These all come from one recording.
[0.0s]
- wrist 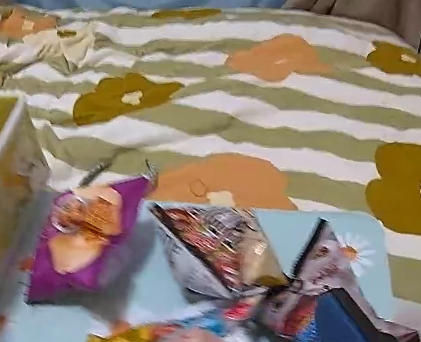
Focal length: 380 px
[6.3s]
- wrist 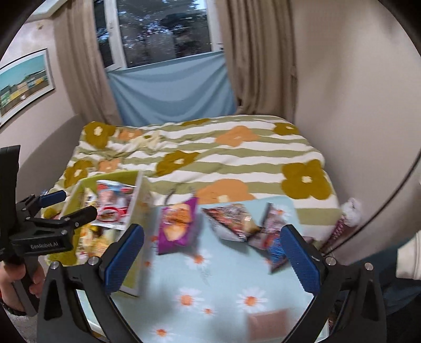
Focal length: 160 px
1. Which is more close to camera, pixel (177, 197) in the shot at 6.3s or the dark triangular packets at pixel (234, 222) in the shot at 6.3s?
The dark triangular packets at pixel (234, 222) in the shot at 6.3s
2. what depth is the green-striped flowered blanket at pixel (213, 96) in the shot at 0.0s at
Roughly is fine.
Approx. 34 in
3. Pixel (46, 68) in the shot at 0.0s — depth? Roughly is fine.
Approx. 40 in
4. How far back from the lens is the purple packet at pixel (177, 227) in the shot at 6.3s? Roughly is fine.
Approx. 13 in
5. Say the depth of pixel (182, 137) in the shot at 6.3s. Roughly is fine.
Approx. 44 in
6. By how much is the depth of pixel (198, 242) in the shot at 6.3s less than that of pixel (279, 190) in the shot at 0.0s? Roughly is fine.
12 in
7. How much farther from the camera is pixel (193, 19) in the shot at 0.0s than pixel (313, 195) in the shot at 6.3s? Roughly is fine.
21 in
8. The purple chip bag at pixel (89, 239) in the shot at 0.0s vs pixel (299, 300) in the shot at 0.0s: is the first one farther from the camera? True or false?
True
